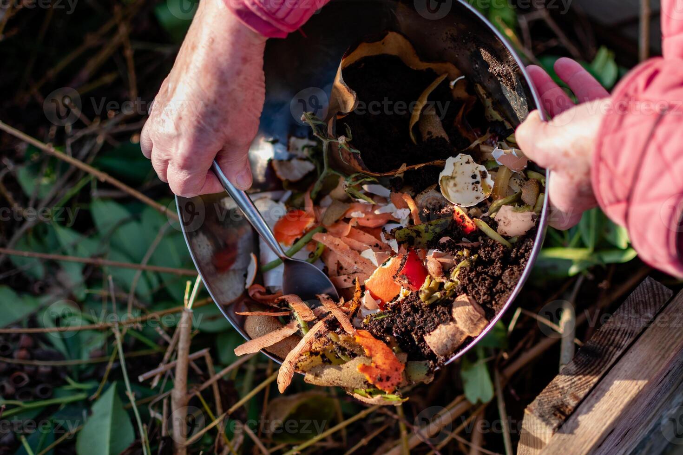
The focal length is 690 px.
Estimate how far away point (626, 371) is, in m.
0.417
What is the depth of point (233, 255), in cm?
48.5
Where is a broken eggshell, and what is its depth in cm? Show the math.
Location: (464, 181)
Endpoints: (444, 166), (488, 196)
Size in the image = sqrt((488 - 444)^2 + (196 - 166)^2) = 53 px
Actual size: about 3.4 cm
Distance = focal length * actual size / size in the image = 690 * 3.4 / 53 = 44.3 cm
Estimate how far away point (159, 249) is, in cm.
60.1
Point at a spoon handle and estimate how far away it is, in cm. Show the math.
Location: (250, 212)
Endpoints: (213, 161), (285, 258)
Size in the image = sqrt((285 - 213)^2 + (258 - 161)^2) = 121 px
Actual size: about 8.0 cm
Distance = focal length * actual size / size in the image = 690 * 8.0 / 121 = 45.6 cm
